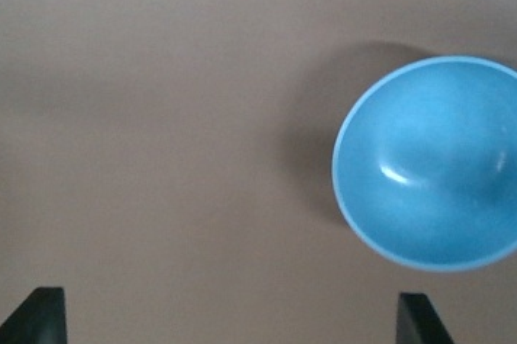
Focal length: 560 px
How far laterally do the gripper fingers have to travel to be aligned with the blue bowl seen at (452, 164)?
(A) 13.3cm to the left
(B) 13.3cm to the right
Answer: B
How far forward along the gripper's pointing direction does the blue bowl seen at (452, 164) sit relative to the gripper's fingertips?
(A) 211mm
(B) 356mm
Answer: A
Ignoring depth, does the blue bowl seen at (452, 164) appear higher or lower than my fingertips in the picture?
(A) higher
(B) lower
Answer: A
